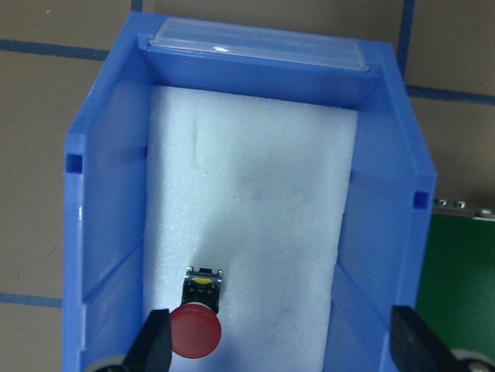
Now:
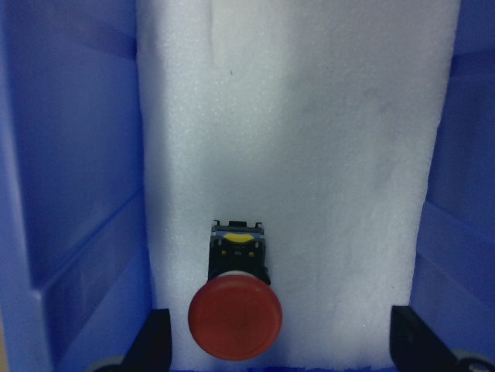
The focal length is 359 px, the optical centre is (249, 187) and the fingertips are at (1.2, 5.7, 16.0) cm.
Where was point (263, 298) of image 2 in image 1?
[209, 320]
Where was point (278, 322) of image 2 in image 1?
[219, 336]
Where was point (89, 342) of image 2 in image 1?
[103, 341]
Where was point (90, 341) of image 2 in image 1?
[103, 341]
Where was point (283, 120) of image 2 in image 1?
[239, 203]
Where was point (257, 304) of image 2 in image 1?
[205, 323]
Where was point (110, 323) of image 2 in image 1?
[115, 331]
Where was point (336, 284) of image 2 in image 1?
[273, 318]
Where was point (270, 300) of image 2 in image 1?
[214, 322]
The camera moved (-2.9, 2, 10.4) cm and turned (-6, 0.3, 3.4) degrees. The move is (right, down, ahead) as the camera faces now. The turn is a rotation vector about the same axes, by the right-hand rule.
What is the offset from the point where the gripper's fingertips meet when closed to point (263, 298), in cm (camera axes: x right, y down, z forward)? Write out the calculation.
In image 1: (209, 320)
Lens distortion: small
Without the rotation = (209, 320) rotated by (6, -0.3, -3.4) degrees = (215, 281)
Parallax in x = 215 - 263 = -48 px
Pixels from centre = 215 - 249 = -34 px
Depth = (focal length × move right - pixels from centre × move ahead) / parallax = (359 × (-2.9) - (-34) × 10.4) / (-48) = (-1041.1 - (-353.6)) / (-48) = -687.5 / (-48) = 14.3 cm
Right of the camera = (x - centre x) × depth / focal length = (263 - 249) × 14.3 / 359 = 0.6 cm
Down from the camera = (y - centre y) × depth / focal length = (298 - 187) × 14.3 / 359 = 4.4 cm
Offset = (right, down, depth) - fingertips = (0.6, 4.4, 14.3) - (1.2, 5.7, 16.0) = (-0.6, -1.3, -1.7) cm
Between the fingers? maybe
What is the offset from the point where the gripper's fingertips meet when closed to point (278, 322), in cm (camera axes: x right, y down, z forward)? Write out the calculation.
In image 1: (219, 336)
Lens distortion: small
Without the rotation = (219, 336) rotated by (6, -0.3, -3.4) degrees = (226, 295)
Parallax in x = 226 - 278 = -52 px
Pixels from centre = 226 - 249 = -23 px
Depth = (focal length × move right - pixels from centre × move ahead) / parallax = (359 × (-2.9) - (-23) × 10.4) / (-52) = (-1041.1 - (-239.2)) / (-52) = -801.9 / (-52) = 15.4 cm
Right of the camera = (x - centre x) × depth / focal length = (278 - 249) × 15.4 / 359 = 1.2 cm
Down from the camera = (y - centre y) × depth / focal length = (322 - 187) × 15.4 / 359 = 5.8 cm
Offset = (right, down, depth) - fingertips = (1.2, 5.8, 15.4) - (1.2, 5.7, 16.0) = (0.0, 0.1, -0.6) cm
Between the fingers? yes
